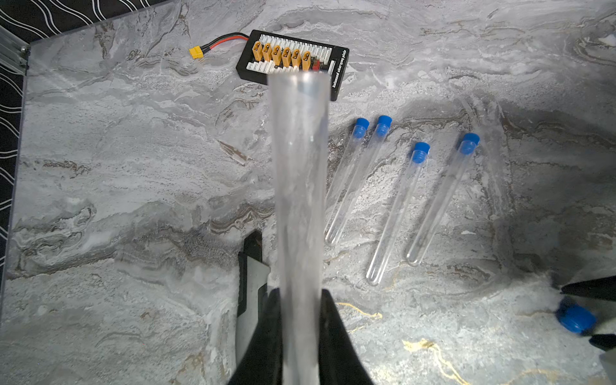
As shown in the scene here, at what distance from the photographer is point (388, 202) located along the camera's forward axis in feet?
0.807

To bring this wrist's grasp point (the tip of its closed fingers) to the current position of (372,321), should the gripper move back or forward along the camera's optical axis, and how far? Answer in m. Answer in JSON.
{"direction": "forward", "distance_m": 0.118}

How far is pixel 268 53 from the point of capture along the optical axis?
28.9 cm

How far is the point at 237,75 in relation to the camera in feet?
1.023

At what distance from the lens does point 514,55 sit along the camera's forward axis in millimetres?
291

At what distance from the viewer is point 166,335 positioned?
223mm

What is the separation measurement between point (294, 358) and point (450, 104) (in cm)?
31.8

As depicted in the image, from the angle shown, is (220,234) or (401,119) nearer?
(220,234)

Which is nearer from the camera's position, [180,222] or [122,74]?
[180,222]

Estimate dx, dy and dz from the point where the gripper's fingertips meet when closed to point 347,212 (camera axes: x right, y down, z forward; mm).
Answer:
(50, -17, 150)

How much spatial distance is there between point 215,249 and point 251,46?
0.841 ft

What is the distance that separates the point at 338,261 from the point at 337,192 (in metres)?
0.071

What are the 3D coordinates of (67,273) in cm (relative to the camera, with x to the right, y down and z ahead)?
(-27.2, 10.0, 24.8)

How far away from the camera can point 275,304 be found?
0.066 m

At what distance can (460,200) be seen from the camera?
9.47 inches

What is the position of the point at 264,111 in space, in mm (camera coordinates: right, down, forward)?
(-53, -89, 291)

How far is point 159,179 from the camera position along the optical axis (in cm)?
27.3

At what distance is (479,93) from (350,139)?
0.585 feet

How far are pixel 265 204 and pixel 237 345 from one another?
132 mm

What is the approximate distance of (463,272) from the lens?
0.724 ft

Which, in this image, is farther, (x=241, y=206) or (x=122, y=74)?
(x=122, y=74)

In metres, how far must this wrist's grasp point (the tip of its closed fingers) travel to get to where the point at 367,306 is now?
0.154

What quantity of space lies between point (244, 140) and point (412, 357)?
11.14 inches

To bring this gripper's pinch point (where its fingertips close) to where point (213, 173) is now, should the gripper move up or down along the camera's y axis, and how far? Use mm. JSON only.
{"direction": "up", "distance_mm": 60}

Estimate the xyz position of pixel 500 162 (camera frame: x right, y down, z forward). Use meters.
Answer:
(0.228, -0.021, 0.250)
